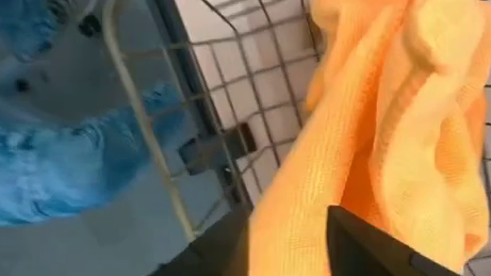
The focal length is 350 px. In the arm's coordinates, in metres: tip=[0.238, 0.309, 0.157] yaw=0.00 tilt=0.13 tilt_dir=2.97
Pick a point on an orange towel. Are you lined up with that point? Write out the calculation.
Orange towel: pixel (287, 229)
Where the gripper would land: (294, 169)
Offset right in the image ≈ -0.002 m
Offset up in the image ≈ -0.023 m
Image right, in the arm's axes = (cos(yaw), sin(yaw)) = (cos(0.00), sin(0.00)) = (1.000, 0.000)
Image up, in the arm's axes = (-sin(yaw), cos(yaw)) = (0.000, 1.000)
Move = offset right × image right + offset up × image up = -0.002 × (1.000, 0.000) + (-0.023) × (0.000, 1.000) = (-0.002, -0.023) m
Target = tip + move = (0.238, 0.309) + (-0.002, -0.023) = (0.236, 0.286) m
Length of the move = √((-0.002)² + (-0.023)²) = 0.023 m
Lined up (within 0.02 m)? 0.023 ≥ 0.02, so no
